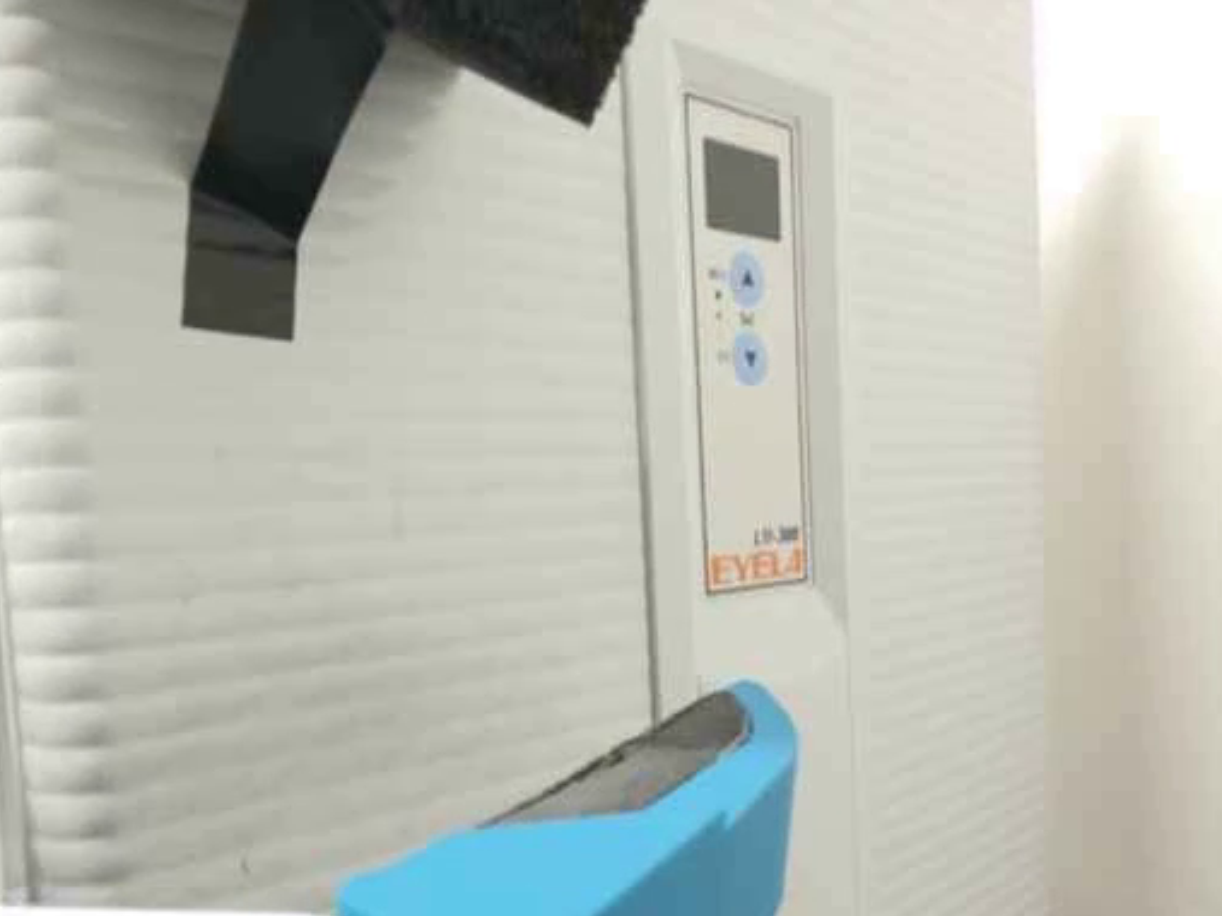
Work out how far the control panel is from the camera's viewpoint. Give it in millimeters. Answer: 236 mm
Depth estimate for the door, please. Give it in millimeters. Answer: 181 mm
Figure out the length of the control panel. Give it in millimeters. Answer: 104 mm
